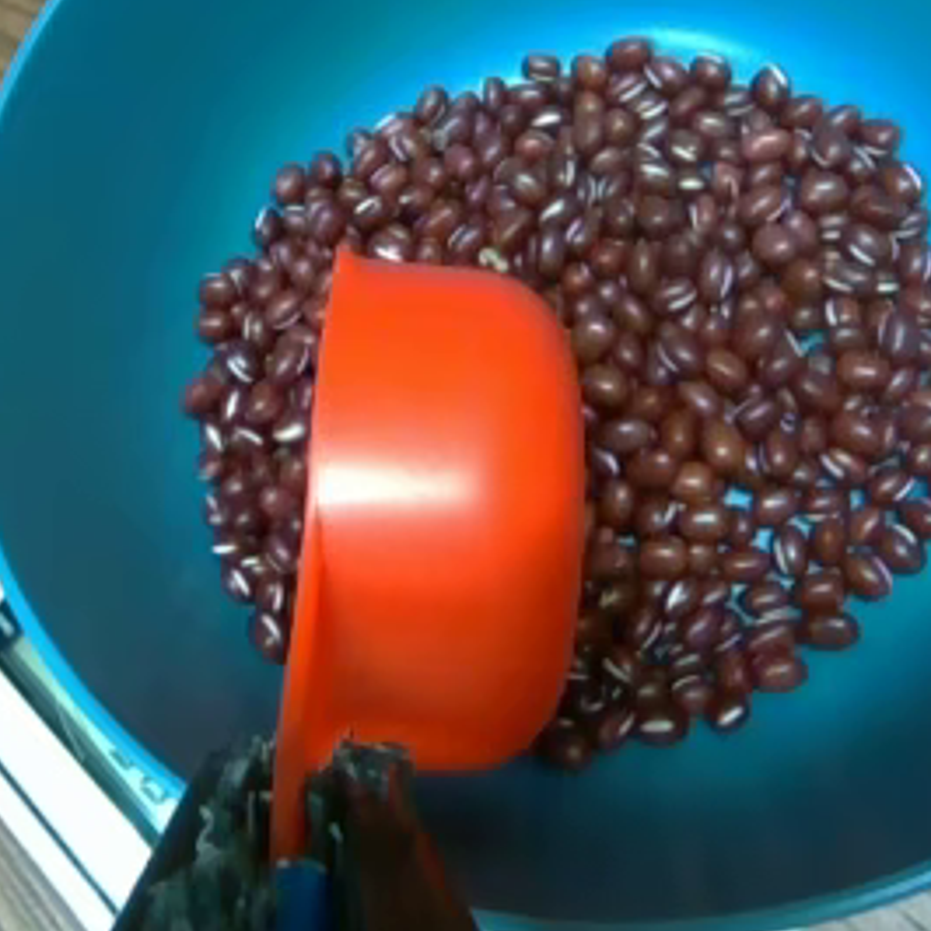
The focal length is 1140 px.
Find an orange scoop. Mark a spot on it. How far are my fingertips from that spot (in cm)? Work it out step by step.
Where the fingertips would meet: at (321, 811), depth: about 9.5 cm
Orange scoop: at (428, 645), depth: about 11.6 cm
Forward = object depth - fingertip depth = 11.6 - 9.5 = 2.1 cm
Right of the fingertips: about 1.1 cm
Down from the fingertips: about -0.9 cm
Total distance = sqrt(forward^2 + right^2 + down^2) = sqrt(2.1^2 + 1.1^2 + (-0.9)^2) = 2.5 cm
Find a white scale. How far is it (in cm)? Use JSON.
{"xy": [78, 803], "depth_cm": 22.1}
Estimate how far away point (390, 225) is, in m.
0.20
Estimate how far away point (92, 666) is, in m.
0.14
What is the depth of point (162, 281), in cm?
19.6
